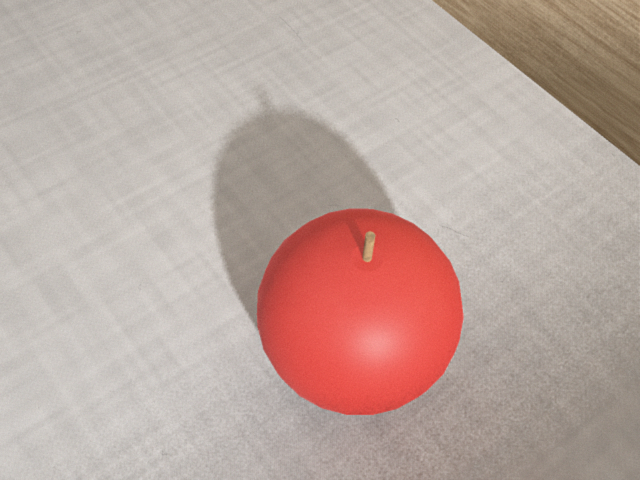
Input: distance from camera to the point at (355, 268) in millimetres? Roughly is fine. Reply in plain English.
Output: The picture puts the point at (355, 268) at a depth of 206 millimeters.
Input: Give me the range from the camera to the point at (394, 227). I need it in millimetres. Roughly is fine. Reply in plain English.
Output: The depth of the point at (394, 227) is 218 millimeters.
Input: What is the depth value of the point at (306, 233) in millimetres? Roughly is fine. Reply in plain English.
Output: Looking through the camera, the point at (306, 233) is about 219 millimeters away.
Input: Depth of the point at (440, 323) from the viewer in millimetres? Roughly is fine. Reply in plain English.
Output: By my estimate, the point at (440, 323) is 209 millimeters from the camera.
